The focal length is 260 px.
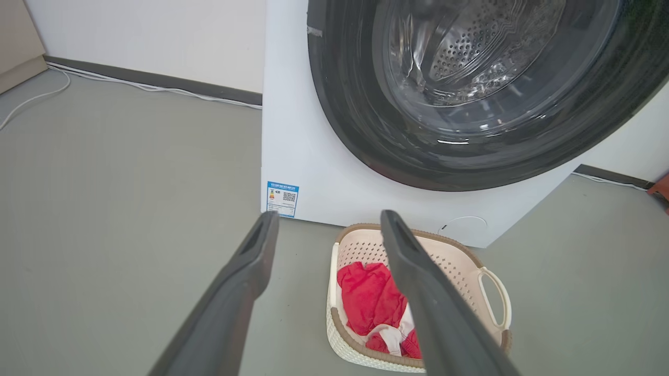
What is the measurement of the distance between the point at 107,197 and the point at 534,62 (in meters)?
0.90

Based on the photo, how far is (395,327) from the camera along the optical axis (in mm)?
415

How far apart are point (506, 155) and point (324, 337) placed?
0.46 m

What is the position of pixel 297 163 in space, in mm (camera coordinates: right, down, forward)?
(-66, -32, 499)

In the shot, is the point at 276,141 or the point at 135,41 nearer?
the point at 276,141

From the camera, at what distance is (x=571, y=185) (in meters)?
0.98

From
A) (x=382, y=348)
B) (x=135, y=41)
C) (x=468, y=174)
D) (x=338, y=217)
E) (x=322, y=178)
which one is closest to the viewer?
(x=382, y=348)

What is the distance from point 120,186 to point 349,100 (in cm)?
60.9

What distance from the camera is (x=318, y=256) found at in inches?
23.06

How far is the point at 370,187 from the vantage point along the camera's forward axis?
1.758 ft

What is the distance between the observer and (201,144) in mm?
772

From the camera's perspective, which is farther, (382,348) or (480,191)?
(480,191)

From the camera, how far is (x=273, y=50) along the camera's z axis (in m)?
0.35

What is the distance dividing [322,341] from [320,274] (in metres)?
0.13

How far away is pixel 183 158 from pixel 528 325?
96.2 centimetres

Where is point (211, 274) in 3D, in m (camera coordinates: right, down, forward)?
(-0.242, 0.193, 0.515)

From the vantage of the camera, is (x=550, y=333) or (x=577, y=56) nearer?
(x=577, y=56)

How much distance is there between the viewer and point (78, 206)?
56.2 cm

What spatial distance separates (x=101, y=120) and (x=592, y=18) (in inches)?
45.07

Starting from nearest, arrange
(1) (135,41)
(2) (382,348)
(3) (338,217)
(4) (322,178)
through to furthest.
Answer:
(2) (382,348) → (4) (322,178) → (3) (338,217) → (1) (135,41)

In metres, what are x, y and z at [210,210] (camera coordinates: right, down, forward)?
(-0.291, 0.076, 0.619)

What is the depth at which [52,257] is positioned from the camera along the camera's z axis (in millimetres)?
477

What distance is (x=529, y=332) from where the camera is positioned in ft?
1.78
